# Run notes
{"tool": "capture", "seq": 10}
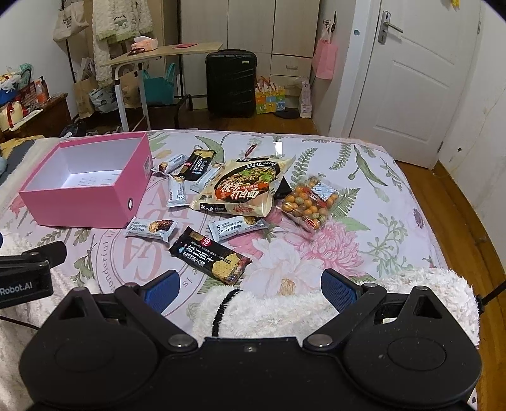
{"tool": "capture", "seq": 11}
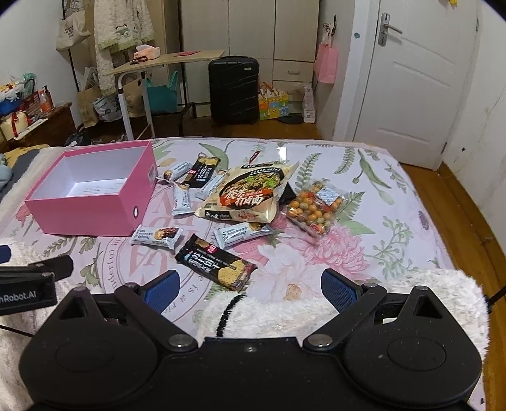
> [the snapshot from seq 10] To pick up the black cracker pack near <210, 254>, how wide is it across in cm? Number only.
5.5
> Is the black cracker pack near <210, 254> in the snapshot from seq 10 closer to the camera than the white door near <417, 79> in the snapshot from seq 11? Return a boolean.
true
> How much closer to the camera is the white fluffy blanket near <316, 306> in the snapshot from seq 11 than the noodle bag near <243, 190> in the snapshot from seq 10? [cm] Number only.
14.5
